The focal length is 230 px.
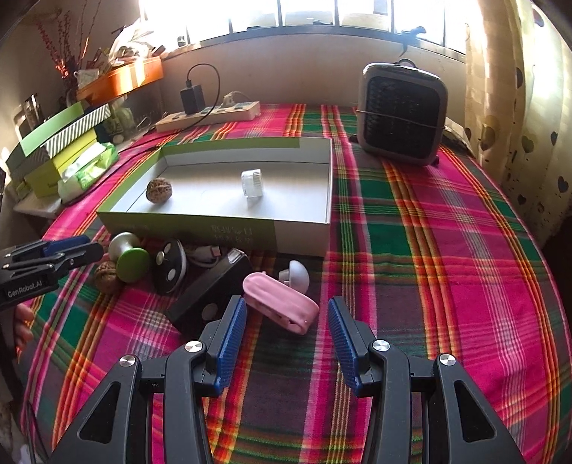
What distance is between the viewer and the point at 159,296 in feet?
0.518

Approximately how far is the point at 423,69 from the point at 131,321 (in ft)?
2.322

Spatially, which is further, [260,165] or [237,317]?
[260,165]

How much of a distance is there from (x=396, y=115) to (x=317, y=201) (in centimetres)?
15.8

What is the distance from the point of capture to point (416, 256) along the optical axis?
0.171 metres

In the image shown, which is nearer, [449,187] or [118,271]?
[118,271]

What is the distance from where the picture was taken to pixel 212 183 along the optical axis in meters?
0.261

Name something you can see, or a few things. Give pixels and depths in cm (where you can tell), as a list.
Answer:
- black block [211,296]: 13.4 cm
- black disc [170,268]: 15.5 cm
- small heater [403,114]: 23.2 cm
- curtain [519,105]
- clear plastic cap [252,184]
- walnut [159,191]: 23.0 cm

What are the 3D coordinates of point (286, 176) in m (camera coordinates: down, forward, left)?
(-0.063, 0.257, -0.001)

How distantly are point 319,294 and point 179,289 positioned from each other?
0.106 m

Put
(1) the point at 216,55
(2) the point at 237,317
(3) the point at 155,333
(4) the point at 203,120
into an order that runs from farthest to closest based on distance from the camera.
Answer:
1. (1) the point at 216,55
2. (4) the point at 203,120
3. (3) the point at 155,333
4. (2) the point at 237,317

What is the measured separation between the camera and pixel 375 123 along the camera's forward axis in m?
0.258

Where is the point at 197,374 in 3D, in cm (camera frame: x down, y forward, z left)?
(4.7, 6.3, 3.0)

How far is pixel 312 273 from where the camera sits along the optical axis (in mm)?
167

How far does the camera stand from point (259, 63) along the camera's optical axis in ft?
1.600

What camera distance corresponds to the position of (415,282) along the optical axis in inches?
6.05

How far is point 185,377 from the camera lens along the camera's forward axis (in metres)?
0.057

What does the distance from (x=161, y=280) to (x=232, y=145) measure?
0.632 ft
